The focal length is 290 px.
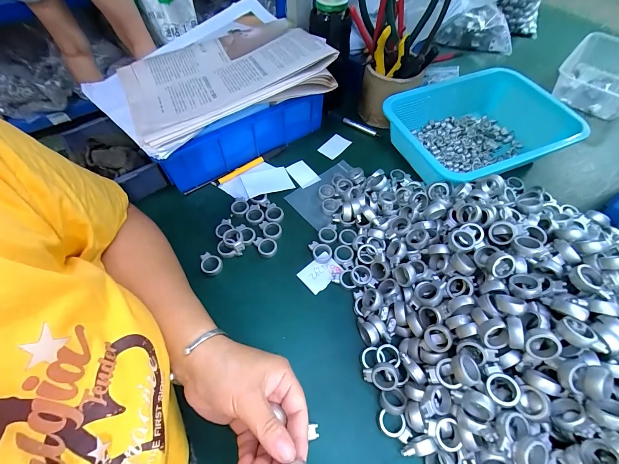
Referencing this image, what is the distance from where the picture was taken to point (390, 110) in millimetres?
454

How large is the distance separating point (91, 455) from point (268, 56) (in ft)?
1.606

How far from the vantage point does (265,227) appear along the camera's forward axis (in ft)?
1.358

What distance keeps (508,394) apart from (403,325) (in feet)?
0.345

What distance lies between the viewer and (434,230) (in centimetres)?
36.4

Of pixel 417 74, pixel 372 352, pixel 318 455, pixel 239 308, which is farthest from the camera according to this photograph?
pixel 417 74

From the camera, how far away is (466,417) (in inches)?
10.21

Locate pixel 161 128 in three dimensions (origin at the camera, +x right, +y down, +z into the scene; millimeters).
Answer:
(-191, -134, 378)

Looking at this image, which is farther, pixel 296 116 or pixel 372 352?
pixel 296 116

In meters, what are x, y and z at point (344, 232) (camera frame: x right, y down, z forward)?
(0.049, 0.000, 0.410)

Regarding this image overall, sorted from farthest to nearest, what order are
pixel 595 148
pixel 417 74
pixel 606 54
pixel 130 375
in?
1. pixel 606 54
2. pixel 595 148
3. pixel 417 74
4. pixel 130 375

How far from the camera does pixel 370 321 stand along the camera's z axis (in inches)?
13.02

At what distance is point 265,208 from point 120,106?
0.853ft

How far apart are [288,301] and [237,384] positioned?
0.144 metres

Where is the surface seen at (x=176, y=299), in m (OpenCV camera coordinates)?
(-0.122, 0.062, 0.268)

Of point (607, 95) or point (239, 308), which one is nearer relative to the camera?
point (239, 308)

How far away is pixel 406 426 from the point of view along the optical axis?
0.941 ft

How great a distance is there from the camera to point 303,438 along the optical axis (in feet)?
0.754

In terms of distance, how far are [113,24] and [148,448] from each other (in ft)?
5.830

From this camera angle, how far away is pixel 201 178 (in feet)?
1.541

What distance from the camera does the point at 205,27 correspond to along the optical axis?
519mm

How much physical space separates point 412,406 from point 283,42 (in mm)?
513

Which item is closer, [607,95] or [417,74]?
[417,74]
